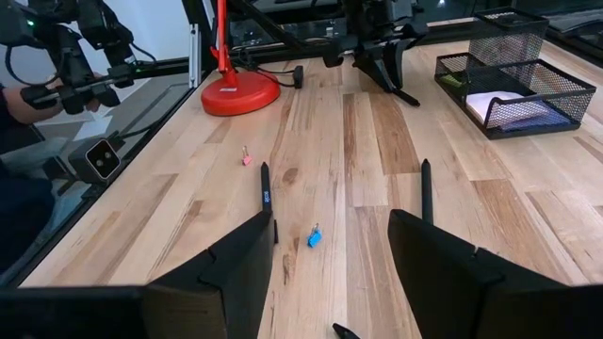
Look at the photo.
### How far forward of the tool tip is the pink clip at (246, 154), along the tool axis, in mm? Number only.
307

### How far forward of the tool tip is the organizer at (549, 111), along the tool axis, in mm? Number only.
276

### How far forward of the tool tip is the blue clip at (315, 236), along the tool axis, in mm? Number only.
152

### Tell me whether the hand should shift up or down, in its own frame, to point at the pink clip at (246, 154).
down

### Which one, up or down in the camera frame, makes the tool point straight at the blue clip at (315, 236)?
down

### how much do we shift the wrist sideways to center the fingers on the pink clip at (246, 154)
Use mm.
99 left

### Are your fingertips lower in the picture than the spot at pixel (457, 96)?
yes

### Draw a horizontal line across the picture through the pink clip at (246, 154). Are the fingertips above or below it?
below

